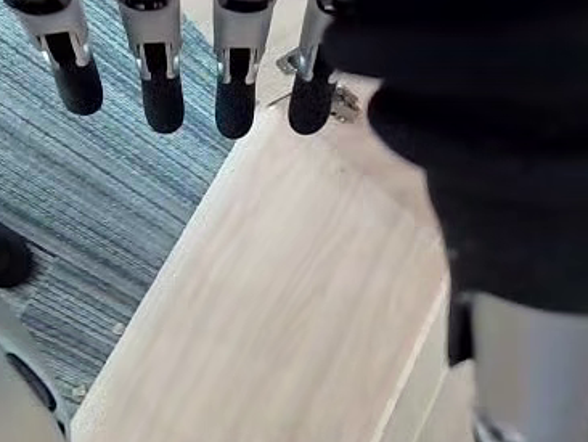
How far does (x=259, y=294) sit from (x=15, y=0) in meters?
0.527

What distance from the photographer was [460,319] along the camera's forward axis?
66 mm

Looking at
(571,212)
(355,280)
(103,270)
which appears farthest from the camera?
(355,280)

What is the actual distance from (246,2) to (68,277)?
20.43 inches

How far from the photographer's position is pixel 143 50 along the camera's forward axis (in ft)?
0.473

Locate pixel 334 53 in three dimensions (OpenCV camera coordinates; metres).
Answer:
(0.005, -0.020, 0.058)

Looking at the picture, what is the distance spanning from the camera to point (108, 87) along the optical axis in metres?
0.588

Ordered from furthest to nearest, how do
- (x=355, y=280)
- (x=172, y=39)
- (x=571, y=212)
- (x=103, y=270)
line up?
1. (x=355, y=280)
2. (x=103, y=270)
3. (x=172, y=39)
4. (x=571, y=212)

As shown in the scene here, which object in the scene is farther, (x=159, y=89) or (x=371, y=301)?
(x=371, y=301)

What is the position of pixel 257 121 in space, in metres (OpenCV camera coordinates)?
(-0.049, -0.133, 0.646)

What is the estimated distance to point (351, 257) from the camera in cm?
68.0

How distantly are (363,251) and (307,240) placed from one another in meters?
0.090

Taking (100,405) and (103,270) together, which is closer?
(100,405)

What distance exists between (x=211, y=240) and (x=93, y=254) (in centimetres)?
15.0

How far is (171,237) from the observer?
0.629 metres

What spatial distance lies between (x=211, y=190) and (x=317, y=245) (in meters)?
0.158

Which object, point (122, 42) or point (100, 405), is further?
point (122, 42)

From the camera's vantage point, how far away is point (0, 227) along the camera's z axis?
527 mm

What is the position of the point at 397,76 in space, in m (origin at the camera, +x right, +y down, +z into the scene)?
(0.011, -0.015, 0.053)

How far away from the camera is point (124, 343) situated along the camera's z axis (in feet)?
1.864

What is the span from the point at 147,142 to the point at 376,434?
0.505m

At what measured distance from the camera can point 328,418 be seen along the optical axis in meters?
0.659

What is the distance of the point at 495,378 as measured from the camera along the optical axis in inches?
2.63
